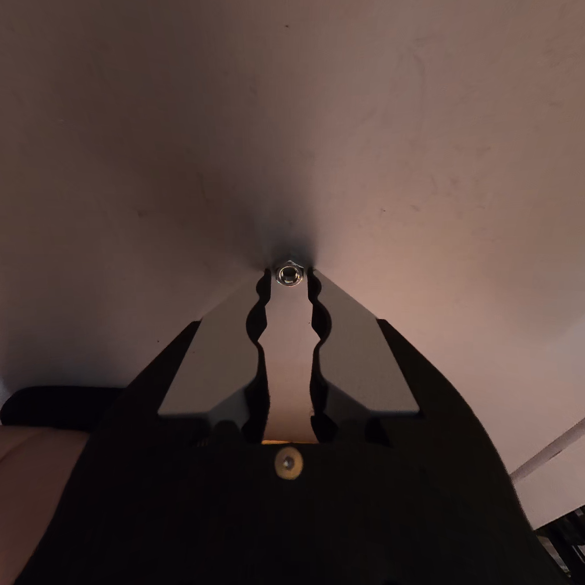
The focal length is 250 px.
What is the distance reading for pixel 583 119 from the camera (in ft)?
0.372

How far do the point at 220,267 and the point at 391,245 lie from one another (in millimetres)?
105

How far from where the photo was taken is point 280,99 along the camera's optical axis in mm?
109

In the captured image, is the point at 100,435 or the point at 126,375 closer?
the point at 100,435

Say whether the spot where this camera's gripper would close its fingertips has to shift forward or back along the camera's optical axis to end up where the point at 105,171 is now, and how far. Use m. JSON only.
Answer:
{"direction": "back", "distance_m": 0.030}

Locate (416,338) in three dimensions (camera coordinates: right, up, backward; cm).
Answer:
(9.4, -3.5, -18.8)

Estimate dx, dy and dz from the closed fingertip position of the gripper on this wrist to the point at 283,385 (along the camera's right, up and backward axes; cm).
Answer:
(-0.7, -9.5, -6.3)

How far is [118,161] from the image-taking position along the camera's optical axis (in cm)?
12.1

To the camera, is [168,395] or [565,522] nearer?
[168,395]

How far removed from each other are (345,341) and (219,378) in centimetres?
4.3

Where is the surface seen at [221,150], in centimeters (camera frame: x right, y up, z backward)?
(-3.4, 6.9, -11.9)

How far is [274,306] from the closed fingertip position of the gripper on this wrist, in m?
0.030

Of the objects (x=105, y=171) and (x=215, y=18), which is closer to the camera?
(x=215, y=18)

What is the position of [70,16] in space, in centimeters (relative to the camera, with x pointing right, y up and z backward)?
(-8.5, 10.6, -9.4)

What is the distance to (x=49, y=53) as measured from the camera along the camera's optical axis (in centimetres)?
10.0

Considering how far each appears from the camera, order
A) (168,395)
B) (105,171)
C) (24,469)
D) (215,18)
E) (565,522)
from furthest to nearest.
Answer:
(565,522) → (24,469) → (105,171) → (215,18) → (168,395)

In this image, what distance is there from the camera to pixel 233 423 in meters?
0.060

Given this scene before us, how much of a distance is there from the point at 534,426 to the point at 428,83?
0.332m

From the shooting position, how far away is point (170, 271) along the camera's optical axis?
0.507 ft

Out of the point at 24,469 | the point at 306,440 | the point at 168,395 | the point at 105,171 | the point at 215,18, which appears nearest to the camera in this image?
the point at 168,395

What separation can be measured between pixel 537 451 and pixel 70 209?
19.13 inches

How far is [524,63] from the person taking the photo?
0.103 metres

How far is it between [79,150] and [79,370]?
17.2cm

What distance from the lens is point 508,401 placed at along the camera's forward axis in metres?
0.230

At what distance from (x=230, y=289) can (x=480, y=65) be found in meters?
0.163

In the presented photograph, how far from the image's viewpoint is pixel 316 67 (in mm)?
103

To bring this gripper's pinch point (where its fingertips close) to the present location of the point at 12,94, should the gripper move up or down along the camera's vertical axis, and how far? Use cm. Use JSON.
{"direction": "up", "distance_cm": 7.3}
